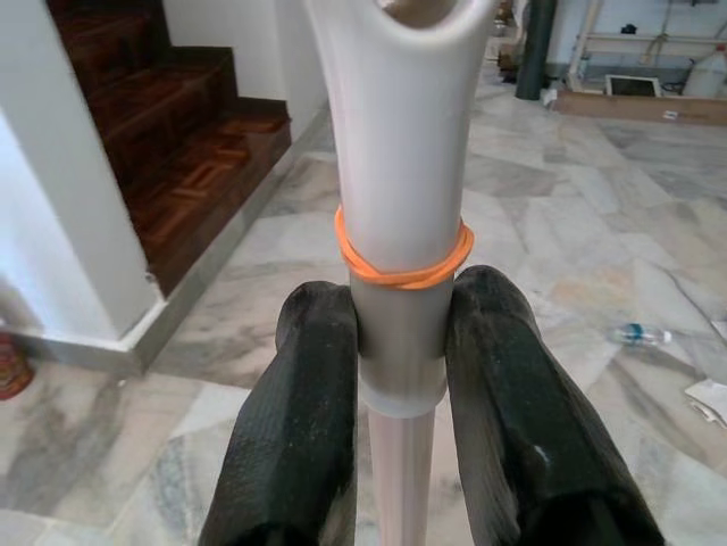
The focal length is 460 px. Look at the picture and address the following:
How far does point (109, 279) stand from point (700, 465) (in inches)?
45.57

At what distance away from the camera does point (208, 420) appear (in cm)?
92.4

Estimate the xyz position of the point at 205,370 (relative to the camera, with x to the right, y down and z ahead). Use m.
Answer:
(-0.360, 0.220, 1.018)

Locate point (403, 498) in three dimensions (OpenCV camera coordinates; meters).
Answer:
(0.011, 0.069, 0.140)

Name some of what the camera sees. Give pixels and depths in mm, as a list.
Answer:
- broom handle (403, 147): 63 mm

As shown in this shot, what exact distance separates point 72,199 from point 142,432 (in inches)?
18.08

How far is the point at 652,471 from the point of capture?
2.730ft

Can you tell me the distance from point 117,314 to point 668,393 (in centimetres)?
113.6

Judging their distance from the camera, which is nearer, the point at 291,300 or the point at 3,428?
the point at 291,300

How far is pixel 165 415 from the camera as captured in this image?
3.057 ft

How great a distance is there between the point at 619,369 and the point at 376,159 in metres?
1.10

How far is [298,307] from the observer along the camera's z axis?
86 millimetres

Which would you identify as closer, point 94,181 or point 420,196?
point 420,196

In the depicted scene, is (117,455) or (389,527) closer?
(389,527)

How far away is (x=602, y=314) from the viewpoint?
1.13 meters

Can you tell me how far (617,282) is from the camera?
48.09 inches

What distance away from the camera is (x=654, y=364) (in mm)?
1007

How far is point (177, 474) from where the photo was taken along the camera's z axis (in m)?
0.84
